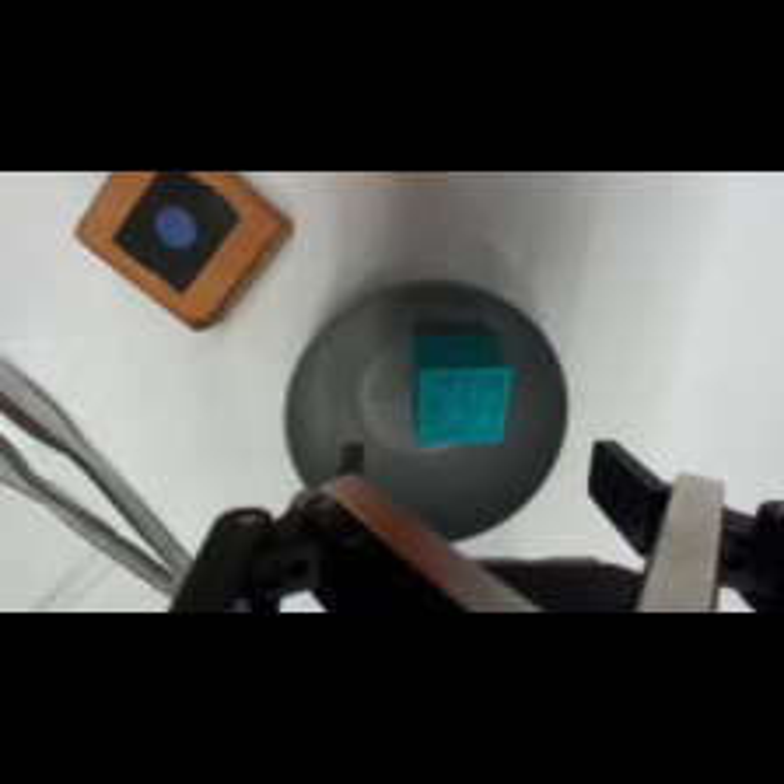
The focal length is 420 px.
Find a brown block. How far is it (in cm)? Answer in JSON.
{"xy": [127, 201], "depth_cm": 24.1}
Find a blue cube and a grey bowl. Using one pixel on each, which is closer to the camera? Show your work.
Blue cube: pixel (460, 383), depth: about 24.1 cm
Grey bowl: pixel (351, 386), depth: about 30.8 cm
Depths: 24.1 < 30.8
Closer: blue cube
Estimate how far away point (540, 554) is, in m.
0.363
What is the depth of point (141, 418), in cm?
31.6
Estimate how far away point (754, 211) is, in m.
0.289
